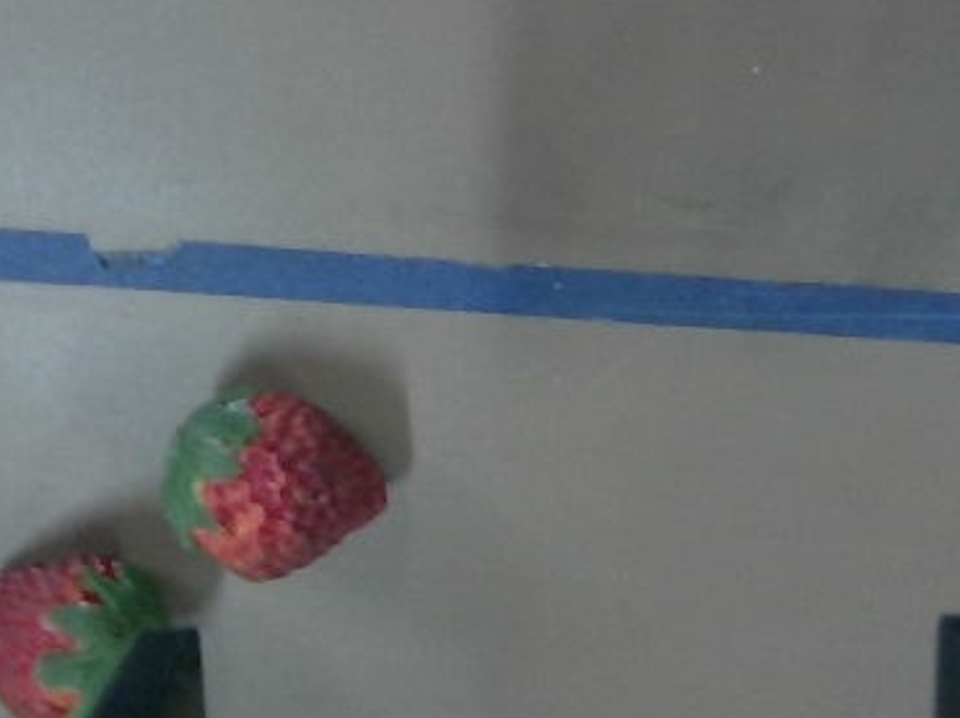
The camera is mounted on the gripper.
Input: What 3D move, in the hand's own frame, puts the fingertips on the strawberry @ x=273, y=483?
Output: 4.5cm left, then 1.0cm up, then 3.8cm forward
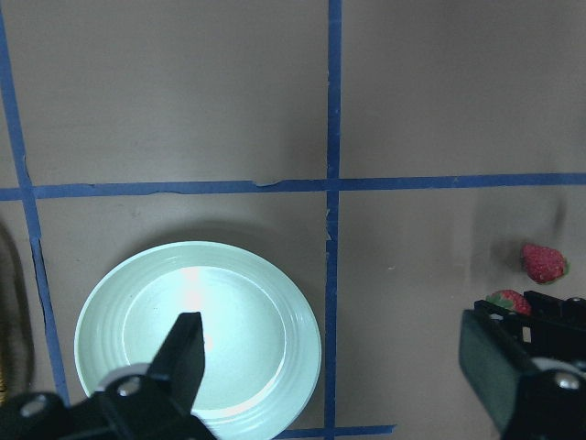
Input: What 3D move, in the hand's own frame, puts the fingertips on the plate @ x=261, y=334?
Output: 4.9cm left, then 10.0cm down, then 18.8cm forward
